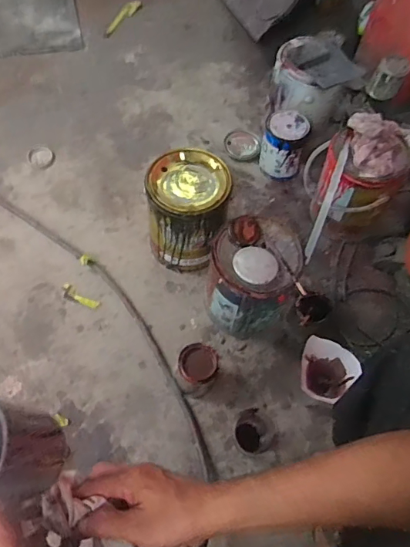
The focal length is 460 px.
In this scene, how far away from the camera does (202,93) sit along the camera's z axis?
1.293 m

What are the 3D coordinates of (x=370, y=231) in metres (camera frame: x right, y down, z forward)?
(0.378, -0.095, 1.046)

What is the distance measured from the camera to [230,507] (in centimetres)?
42.1

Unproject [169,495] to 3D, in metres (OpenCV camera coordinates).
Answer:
(-0.033, 0.208, 0.430)

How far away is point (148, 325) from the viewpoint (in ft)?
3.046

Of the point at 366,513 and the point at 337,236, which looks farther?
the point at 337,236

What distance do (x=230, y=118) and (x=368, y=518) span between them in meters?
1.042

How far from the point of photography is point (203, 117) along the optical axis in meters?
1.244

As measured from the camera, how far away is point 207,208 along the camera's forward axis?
82.6 centimetres

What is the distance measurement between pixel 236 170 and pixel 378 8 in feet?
1.941

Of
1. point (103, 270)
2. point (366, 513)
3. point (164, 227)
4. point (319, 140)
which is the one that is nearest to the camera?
point (366, 513)

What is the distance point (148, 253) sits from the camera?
1.007m

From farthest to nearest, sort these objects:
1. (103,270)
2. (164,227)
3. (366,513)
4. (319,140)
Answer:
1. (319,140)
2. (103,270)
3. (164,227)
4. (366,513)

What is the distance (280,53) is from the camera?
1070 millimetres

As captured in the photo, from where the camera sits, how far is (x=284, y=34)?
130.3cm

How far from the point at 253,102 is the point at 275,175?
0.864ft

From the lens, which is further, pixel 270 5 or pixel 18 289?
pixel 270 5

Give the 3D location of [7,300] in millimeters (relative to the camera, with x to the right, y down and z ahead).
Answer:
(-401, 55, 935)

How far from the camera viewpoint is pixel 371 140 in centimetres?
89.3

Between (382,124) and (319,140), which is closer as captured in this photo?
(382,124)

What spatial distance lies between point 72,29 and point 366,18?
2.791 ft

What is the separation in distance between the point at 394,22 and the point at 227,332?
0.913 metres

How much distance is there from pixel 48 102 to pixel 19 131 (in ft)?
0.409
